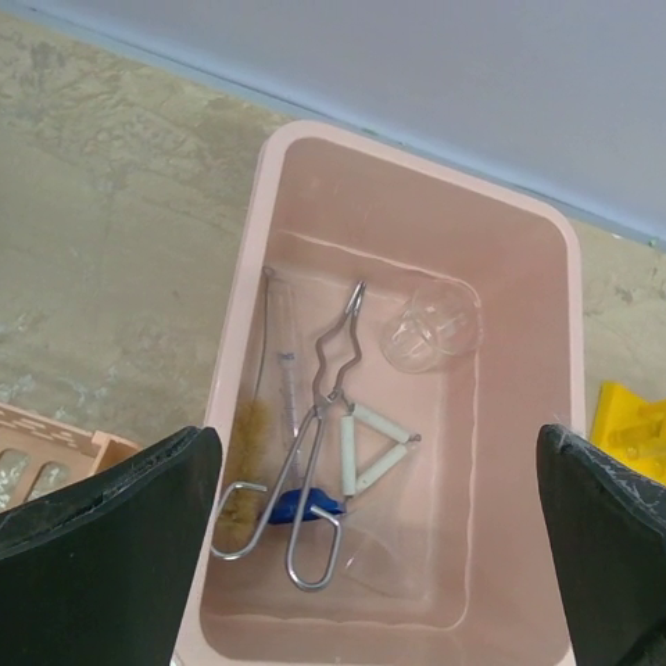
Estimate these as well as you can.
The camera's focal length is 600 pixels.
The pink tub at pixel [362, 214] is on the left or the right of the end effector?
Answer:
Left, that's it.
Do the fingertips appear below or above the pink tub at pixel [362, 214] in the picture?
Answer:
The fingertips appear below the pink tub at pixel [362, 214] in the picture.
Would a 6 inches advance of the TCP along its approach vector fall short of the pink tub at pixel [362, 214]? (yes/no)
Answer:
Yes
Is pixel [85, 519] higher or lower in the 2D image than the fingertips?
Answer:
Pixel [85, 519] is lower in the 2D image.
